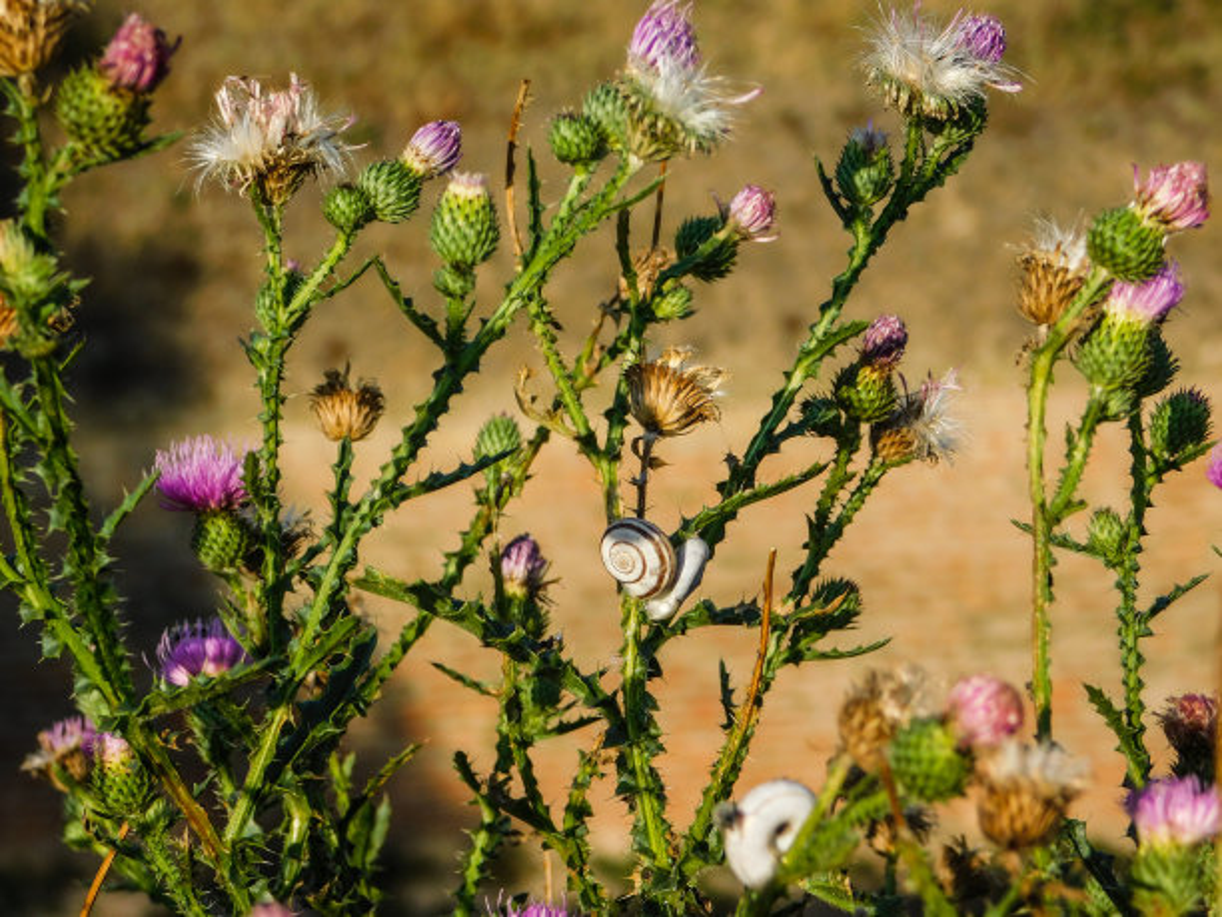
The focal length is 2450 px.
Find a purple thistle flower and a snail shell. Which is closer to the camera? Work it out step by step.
Purple thistle flower: pixel (200, 476), depth ≈ 46.2 cm
Snail shell: pixel (763, 828), depth ≈ 36.0 cm
Depths: 36.0 < 46.2
Closer: snail shell
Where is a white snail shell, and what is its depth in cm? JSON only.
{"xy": [653, 566], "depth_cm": 43.3}
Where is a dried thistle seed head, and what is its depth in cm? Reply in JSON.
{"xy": [270, 138], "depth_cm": 45.7}
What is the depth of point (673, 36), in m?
0.435
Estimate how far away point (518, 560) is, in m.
0.496
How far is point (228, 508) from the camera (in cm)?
45.7
